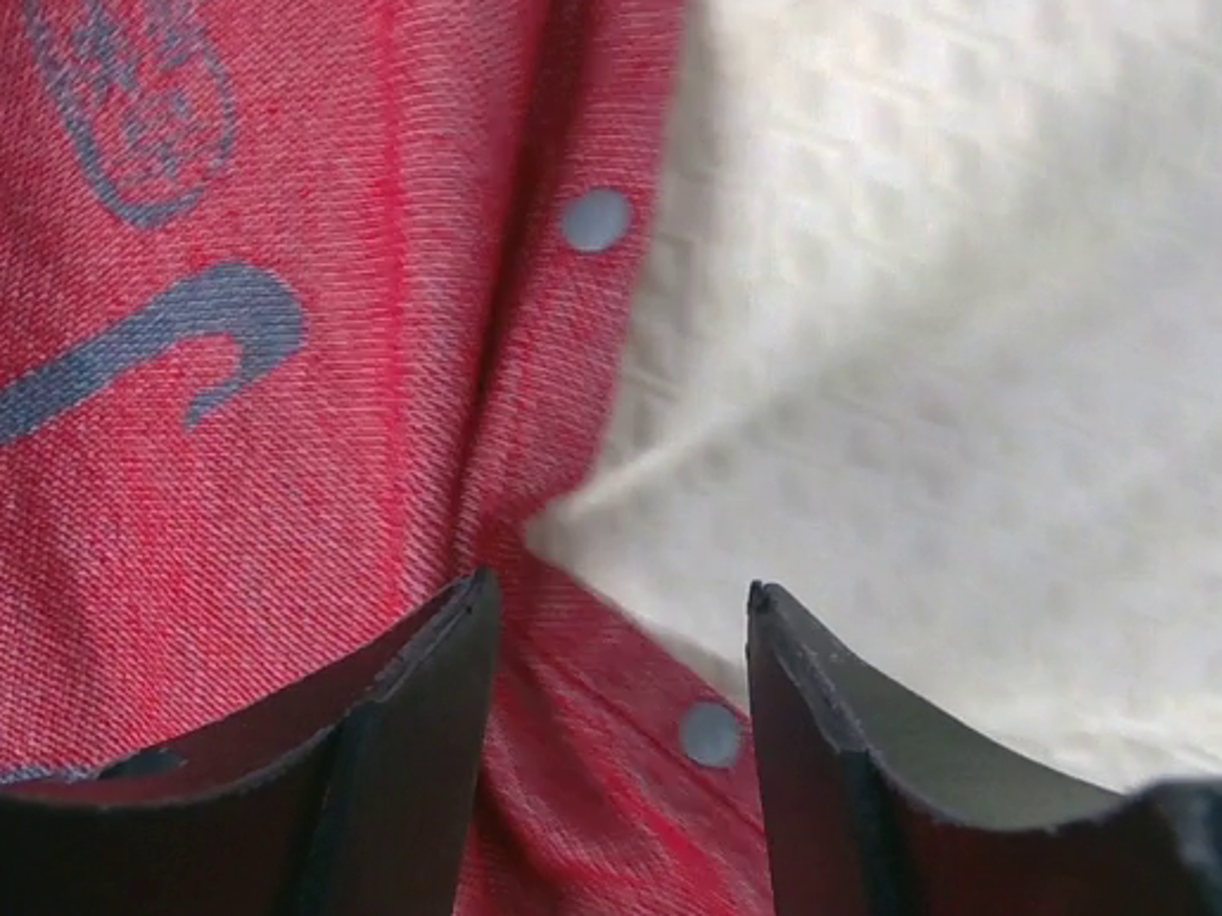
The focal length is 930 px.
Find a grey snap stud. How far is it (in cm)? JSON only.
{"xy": [710, 729], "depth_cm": 17.7}
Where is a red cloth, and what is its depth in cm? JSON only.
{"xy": [266, 155], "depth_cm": 16.8}
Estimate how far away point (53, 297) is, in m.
0.175
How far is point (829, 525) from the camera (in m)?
0.180
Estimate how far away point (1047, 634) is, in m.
0.184
